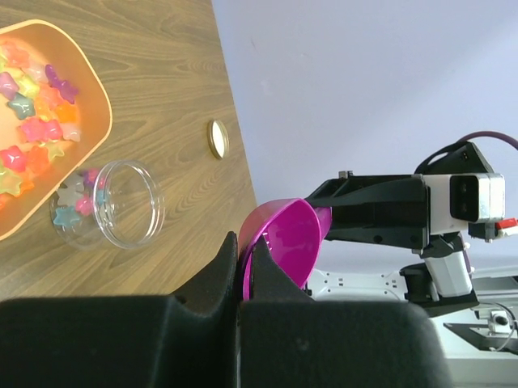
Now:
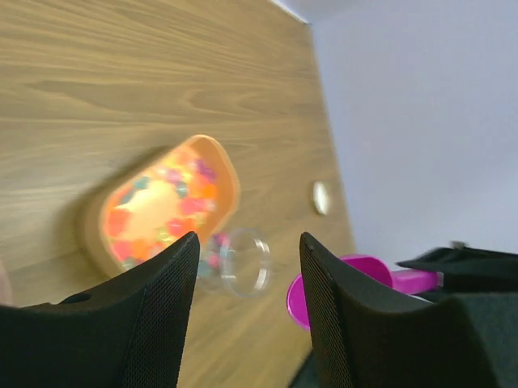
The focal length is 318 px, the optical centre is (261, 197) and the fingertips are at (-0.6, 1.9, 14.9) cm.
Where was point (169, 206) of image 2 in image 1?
[4, 129]
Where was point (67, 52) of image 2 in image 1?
out of view
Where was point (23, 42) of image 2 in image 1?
out of view
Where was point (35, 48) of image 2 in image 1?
out of view
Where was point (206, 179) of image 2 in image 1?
[62, 96]
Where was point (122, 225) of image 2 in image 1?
out of view
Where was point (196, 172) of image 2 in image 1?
[43, 83]
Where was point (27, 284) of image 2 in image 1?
out of view
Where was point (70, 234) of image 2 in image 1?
out of view
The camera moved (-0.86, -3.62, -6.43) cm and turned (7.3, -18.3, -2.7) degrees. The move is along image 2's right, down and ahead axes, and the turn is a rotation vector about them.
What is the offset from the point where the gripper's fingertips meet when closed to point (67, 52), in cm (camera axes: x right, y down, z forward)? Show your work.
In image 1: out of view, so can't triangulate
Depth: about 28.8 cm
Right of the camera: about -17.8 cm
Down from the camera: about -13.4 cm
From the fingertips = (right, down, depth) - fingertips = (-17.8, -13.4, 28.8) - (-0.6, 1.9, 14.9) = (-17.2, -15.3, 13.9) cm
Between the fingers? no
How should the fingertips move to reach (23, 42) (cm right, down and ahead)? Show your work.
In image 1: out of view, so can't triangulate
Depth: about 25.9 cm
Right of the camera: about -19.6 cm
Down from the camera: about -12.8 cm
From the fingertips = (right, down, depth) - fingertips = (-19.6, -12.8, 25.9) - (-0.6, 1.9, 14.9) = (-19.0, -14.7, 11.0) cm
Between the fingers? no
